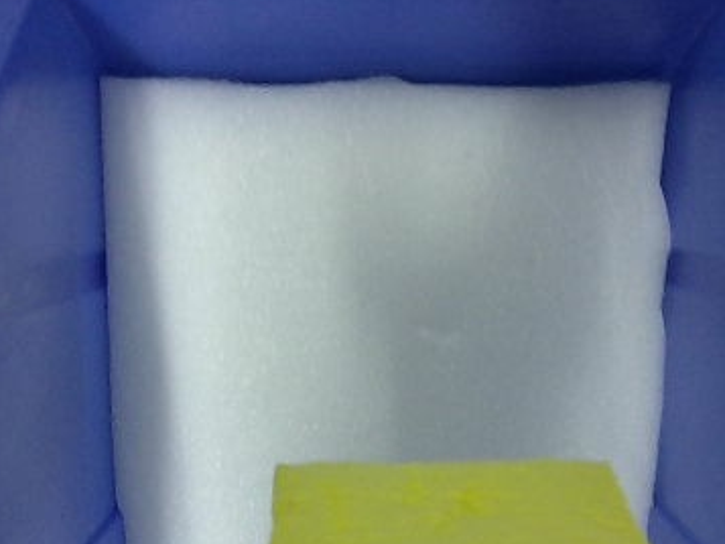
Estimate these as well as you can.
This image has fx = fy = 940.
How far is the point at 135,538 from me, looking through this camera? The camera sees the point at 135,538 at a depth of 311 mm.
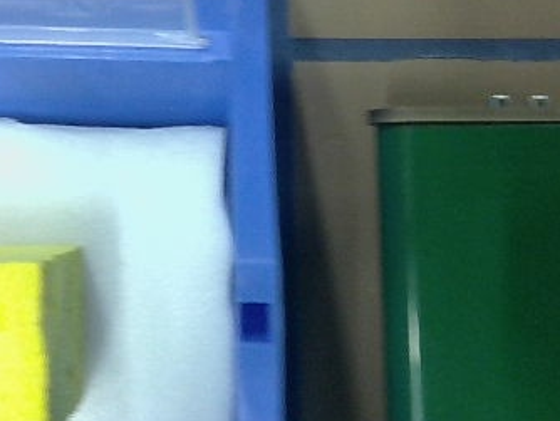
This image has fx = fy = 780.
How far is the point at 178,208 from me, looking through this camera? The camera sees the point at 178,208 at a depth of 276 mm.
